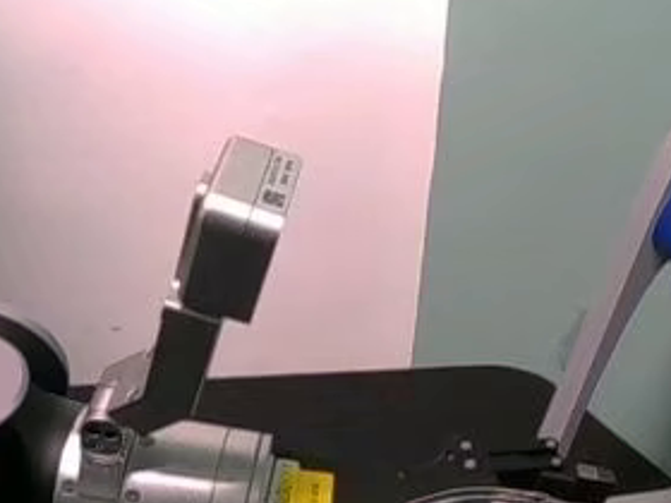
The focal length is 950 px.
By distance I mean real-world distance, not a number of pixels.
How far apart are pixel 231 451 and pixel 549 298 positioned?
55.9cm

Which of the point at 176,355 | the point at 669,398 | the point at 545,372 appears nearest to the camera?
the point at 176,355

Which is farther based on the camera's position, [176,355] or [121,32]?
[121,32]

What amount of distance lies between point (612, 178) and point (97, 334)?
0.599 meters

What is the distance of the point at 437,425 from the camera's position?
748 millimetres

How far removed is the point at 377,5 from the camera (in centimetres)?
105.5

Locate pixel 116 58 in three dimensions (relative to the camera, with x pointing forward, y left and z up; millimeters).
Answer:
(1003, 217, 192)

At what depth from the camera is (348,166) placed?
109.8 cm

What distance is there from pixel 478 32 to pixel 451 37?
0.228 feet

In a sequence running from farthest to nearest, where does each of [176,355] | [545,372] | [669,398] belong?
[545,372]
[669,398]
[176,355]

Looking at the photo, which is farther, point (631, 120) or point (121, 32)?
point (121, 32)

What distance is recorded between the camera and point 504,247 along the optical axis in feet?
3.138

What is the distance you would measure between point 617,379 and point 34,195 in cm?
62.0

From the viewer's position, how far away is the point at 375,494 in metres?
0.373

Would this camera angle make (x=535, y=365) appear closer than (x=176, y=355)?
No

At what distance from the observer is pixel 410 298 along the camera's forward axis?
3.837 feet

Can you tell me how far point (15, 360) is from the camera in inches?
14.13

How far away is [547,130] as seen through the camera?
873mm

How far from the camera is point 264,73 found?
1045 millimetres

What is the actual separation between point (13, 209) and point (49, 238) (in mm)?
45

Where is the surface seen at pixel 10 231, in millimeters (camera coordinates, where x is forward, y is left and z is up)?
(1024, 332, 19)

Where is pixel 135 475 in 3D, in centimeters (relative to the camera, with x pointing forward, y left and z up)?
(35.1, 7.3, -8.3)

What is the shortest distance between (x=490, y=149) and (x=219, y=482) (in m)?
0.691
